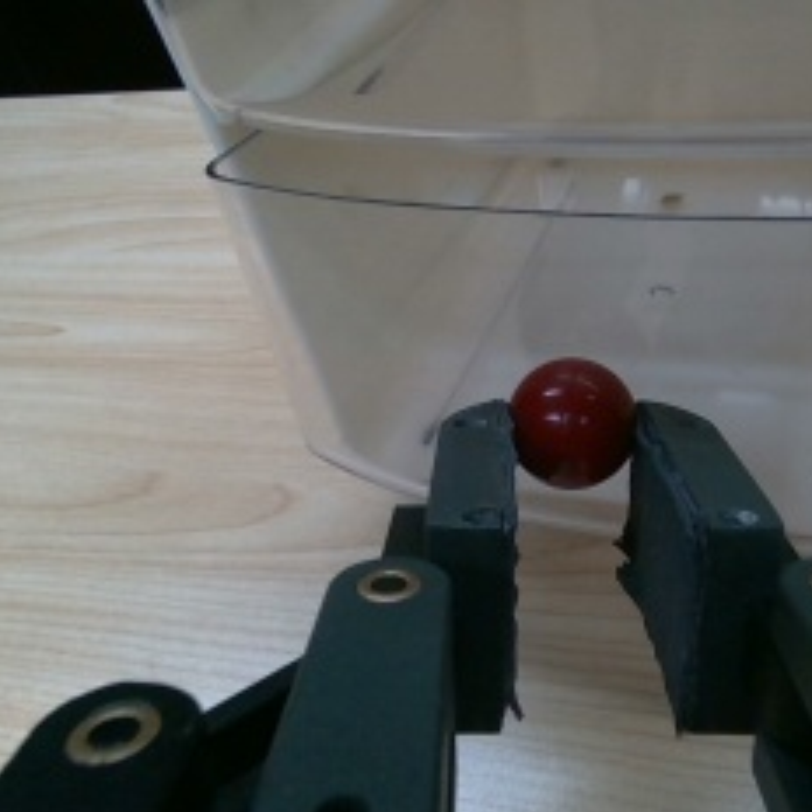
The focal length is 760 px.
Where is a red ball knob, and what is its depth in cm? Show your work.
Pixel: (568, 400)
Edges: (572, 358), (572, 488)
Size in pixels = 488 − 358 = 130 px
Real size ≈ 1.9 cm
Depth = focal length × real size / size in pixels = 760 × 1.9 / 130 = 11.1 cm
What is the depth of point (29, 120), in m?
0.41
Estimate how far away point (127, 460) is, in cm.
22.0
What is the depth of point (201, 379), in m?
0.24
